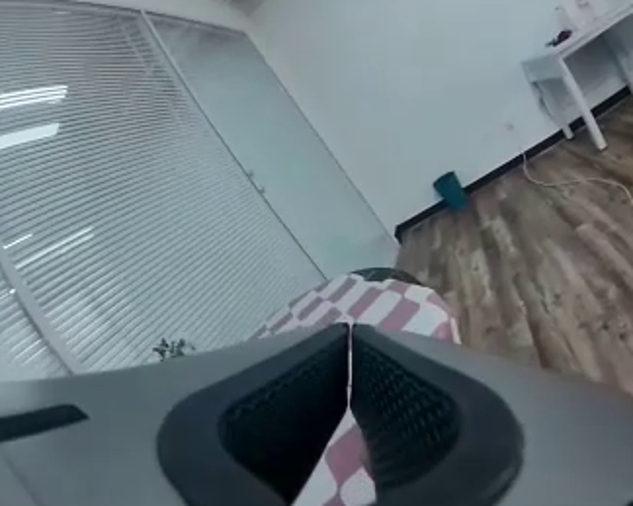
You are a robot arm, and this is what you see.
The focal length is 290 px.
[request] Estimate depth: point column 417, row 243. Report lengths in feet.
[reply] 7.8 ft.
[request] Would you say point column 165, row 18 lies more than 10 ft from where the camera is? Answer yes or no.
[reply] No.
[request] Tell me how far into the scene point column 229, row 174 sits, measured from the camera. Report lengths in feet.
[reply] 4.6 ft.
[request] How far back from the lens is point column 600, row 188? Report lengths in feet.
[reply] 3.8 ft.
